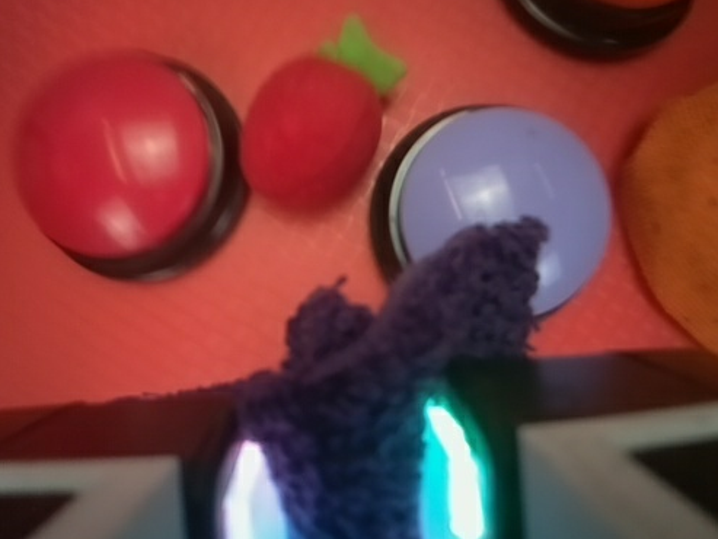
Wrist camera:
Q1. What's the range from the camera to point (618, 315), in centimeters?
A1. 20.2

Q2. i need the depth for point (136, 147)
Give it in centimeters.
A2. 16.3

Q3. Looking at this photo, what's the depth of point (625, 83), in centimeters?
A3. 20.4

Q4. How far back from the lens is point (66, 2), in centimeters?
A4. 19.8

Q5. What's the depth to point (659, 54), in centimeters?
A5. 20.4

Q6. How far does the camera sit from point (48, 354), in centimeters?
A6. 19.6

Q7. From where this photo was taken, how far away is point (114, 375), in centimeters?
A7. 19.6

